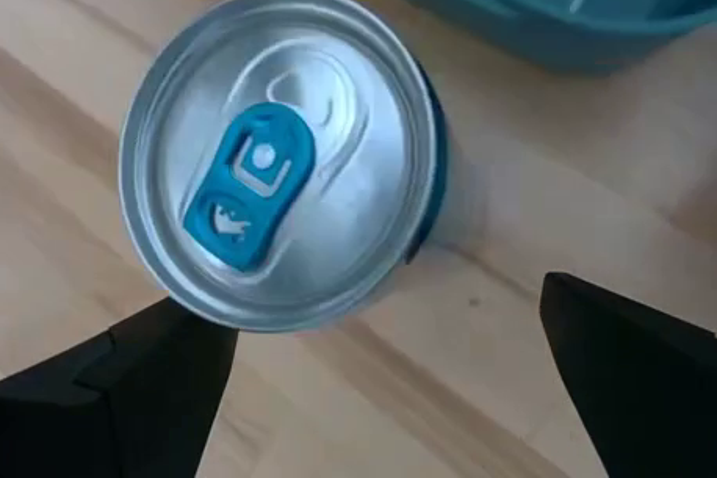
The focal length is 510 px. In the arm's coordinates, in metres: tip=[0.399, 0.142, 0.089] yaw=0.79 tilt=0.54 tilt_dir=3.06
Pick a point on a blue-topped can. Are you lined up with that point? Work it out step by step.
Blue-topped can: pixel (284, 149)
Where the gripper would land: (395, 285)
Gap right in the image ≈ -0.007 m
Gap up in the image ≈ 0.025 m
Image right, in the arm's axes = (cos(yaw), sin(yaw)) = (cos(0.79), sin(0.79)) = (0.704, 0.710)
Image up, in the arm's axes = (-sin(yaw), cos(yaw)) = (-0.710, 0.704)
Move = gap right · image right + gap up · image up = -0.007 · (0.704, 0.710) + 0.025 · (-0.710, 0.704) = (-0.023, 0.013) m
New position = tip + move = (0.399, 0.142) + (-0.023, 0.013) = (0.376, 0.155) m
Distance to move = √((-0.023)² + 0.013²) = 0.026 m
Lined up (within 0.02 m)? 0.026 ≥ 0.02, so no
